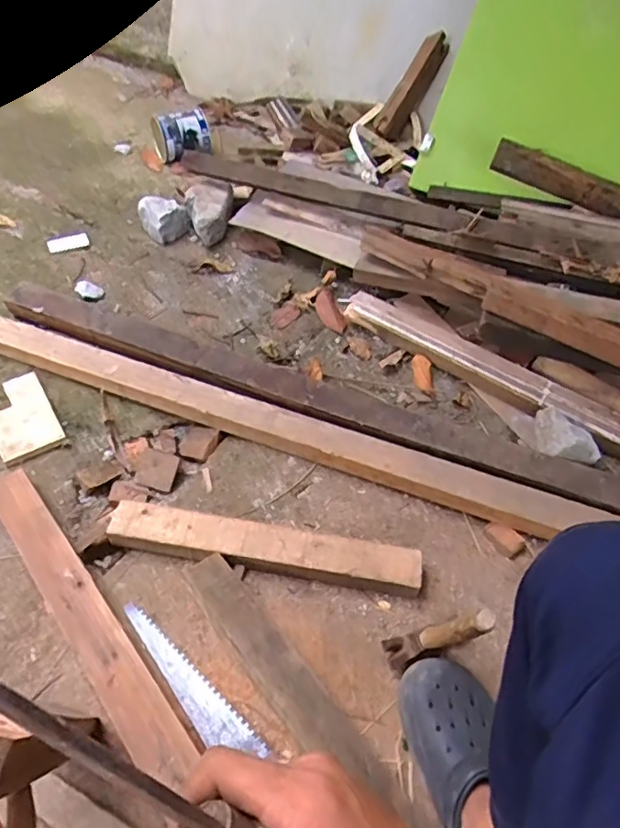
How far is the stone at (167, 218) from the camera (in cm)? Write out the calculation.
Edges: (139, 219), (190, 219)
Real size ≈ 11.5 cm
Size in pixels = 190 − 139 = 51 px
Focal length ≈ 590 px
Depth = focal length × real size ÷ size in pixels = 590 × 11.5 ÷ 51 = 133.0 cm
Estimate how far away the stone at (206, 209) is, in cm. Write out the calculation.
Edges: (208, 179), (208, 248)
Real size ≈ 15.8 cm
Size in pixels = 248 − 179 = 69 px
Depth = focal length × real size ÷ size in pixels = 590 × 15.8 ÷ 69 = 135.1 cm
